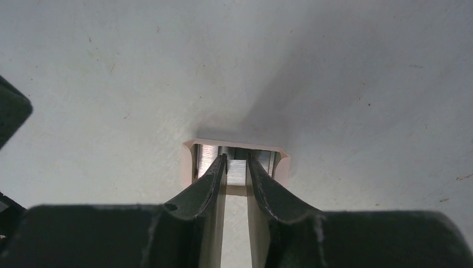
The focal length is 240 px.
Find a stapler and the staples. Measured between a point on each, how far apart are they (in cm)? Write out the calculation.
Stapler: at (239, 144), depth ≈ 15.3 cm
Staples: at (237, 173), depth ≈ 15.6 cm
Gap across the image ≈ 1.9 cm
Depth gap = 15.6 - 15.3 = 0.3 cm
Straight-line distance = √(gap across the image² + depth gap²) = √(1.9² + 0.3²) = 1.9 cm
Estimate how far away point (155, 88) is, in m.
0.148
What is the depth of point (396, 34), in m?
0.130
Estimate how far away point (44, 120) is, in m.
0.161
